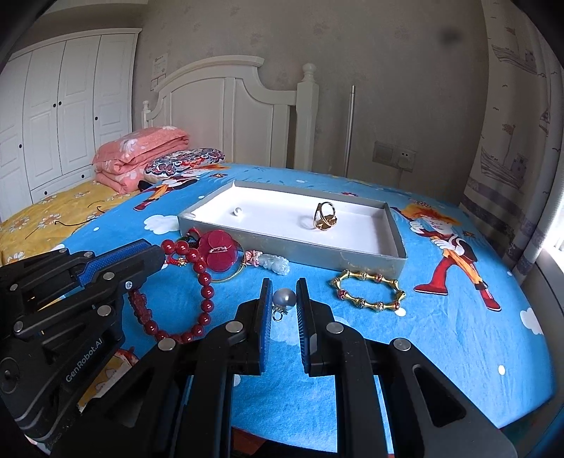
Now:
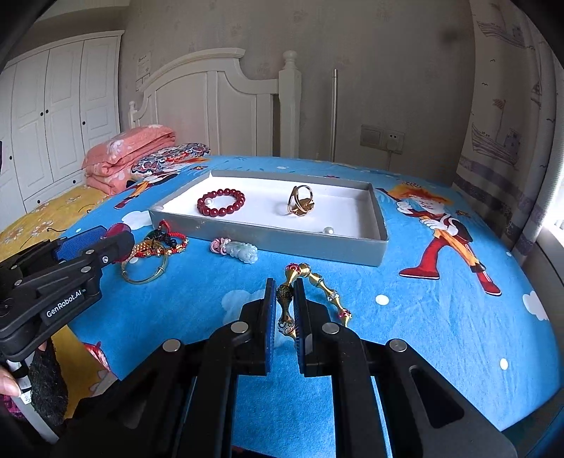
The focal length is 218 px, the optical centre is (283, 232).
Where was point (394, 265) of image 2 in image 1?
[410, 281]
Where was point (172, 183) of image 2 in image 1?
[193, 189]
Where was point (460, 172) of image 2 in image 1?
[467, 193]
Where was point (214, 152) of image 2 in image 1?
[228, 158]
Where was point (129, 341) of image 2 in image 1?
hidden
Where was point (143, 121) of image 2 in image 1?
[156, 122]
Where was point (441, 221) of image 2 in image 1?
[449, 241]
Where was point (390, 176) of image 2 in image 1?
[402, 195]
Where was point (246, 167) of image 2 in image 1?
[266, 178]
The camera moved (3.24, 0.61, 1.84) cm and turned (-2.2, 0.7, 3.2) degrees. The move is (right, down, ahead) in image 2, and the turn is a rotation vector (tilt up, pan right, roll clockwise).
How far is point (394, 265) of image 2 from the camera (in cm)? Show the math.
Same point in image 1: (410, 281)
Lens distortion: too large to triangulate
Depth ≈ 21.1 cm
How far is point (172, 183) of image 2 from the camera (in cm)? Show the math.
Same point in image 1: (193, 189)
Lens distortion: too large to triangulate
Depth ≈ 43.0 cm
